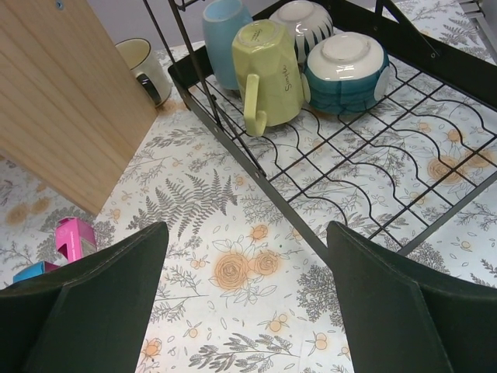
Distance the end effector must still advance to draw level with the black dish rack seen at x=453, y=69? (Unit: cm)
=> 27.5
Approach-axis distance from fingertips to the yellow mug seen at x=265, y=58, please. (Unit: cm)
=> 24.8
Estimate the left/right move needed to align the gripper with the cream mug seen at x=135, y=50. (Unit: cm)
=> 18.1 left
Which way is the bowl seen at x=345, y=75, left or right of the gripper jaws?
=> right
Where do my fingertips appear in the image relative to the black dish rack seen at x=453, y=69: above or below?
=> below
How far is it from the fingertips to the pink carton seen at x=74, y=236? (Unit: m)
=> 0.316
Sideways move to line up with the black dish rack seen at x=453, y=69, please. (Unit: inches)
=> 10.0 right
